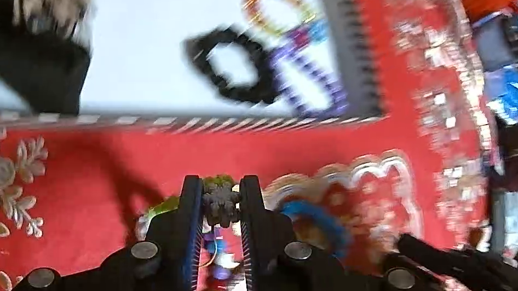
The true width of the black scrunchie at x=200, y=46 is 69 millimeters.
